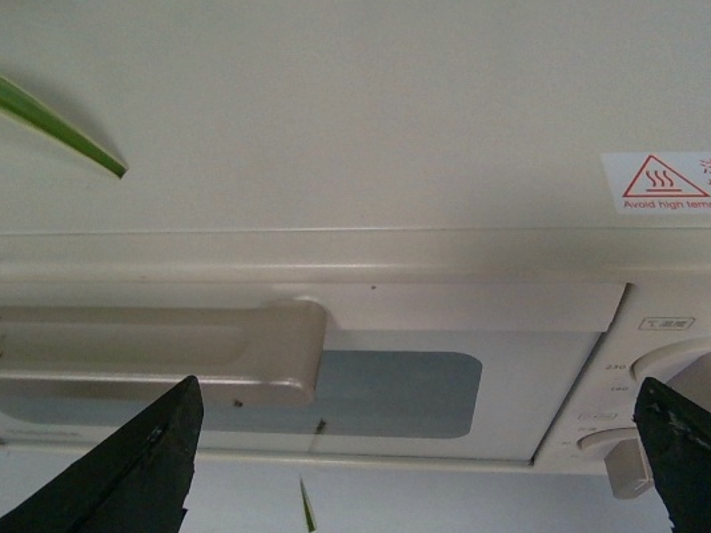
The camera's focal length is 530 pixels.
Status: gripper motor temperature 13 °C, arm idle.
(1) Quick sanity check: pixel (430, 273) more than 9 cm out from the camera? Write 1 for yes and 0 for no.
Solution: 1
(2) Depth of pixel (691, 273) from the viewer? Round it.
Solution: Around 12 cm.
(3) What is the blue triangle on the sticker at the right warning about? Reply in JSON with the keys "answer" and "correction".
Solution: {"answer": "high temperature", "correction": "The triangle is red, not blue."}
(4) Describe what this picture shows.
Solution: A pale oven-like appliance is seen from above, with a wide handle across its front door and control knobs at the right. A narrow green leaf-like piece pokes in at the upper left, and two dark gripper fingers reach in from the bottom corners. The surface under the appliance is pale and plain.
(5) Give me the depth of the hot-surface warning sticker near (695, 184). Round it.
Solution: Around 13 cm.
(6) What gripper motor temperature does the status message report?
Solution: 13 °C
(7) Now find how far the hot-surface warning sticker near (695, 184) is from pixel (430, 273). Round it.
Solution: Around 7 cm.
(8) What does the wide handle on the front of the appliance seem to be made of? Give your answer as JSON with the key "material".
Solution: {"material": "plastic"}
